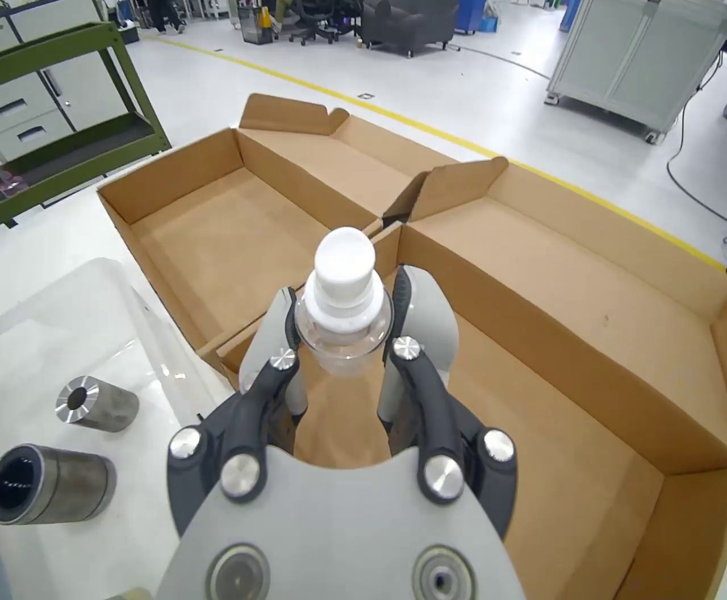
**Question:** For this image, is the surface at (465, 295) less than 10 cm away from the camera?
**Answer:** no

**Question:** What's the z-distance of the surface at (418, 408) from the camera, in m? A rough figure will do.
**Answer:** 0.07 m

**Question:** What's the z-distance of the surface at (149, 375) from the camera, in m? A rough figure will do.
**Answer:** 0.26 m

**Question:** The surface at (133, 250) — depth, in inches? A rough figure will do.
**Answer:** 11 in

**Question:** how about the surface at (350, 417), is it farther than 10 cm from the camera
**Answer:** yes

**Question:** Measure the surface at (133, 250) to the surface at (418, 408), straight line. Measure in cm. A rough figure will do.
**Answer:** 34 cm

